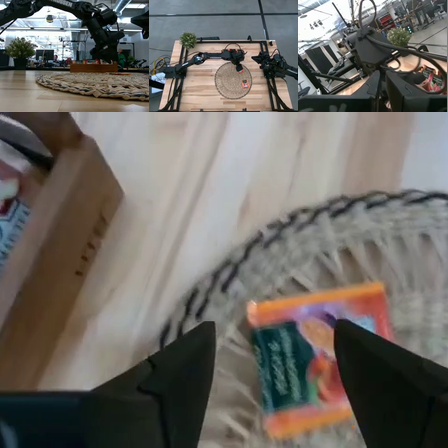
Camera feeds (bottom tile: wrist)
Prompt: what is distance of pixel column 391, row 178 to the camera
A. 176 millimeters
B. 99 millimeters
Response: A

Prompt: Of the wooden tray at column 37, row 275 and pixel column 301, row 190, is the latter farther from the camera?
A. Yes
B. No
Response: A

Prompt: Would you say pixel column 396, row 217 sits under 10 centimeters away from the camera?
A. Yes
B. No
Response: B

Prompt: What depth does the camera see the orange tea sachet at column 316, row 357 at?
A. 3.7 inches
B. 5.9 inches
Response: B

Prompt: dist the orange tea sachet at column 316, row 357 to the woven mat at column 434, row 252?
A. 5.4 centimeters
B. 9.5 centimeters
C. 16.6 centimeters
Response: B

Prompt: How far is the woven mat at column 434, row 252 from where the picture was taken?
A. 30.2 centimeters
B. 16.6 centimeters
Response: B

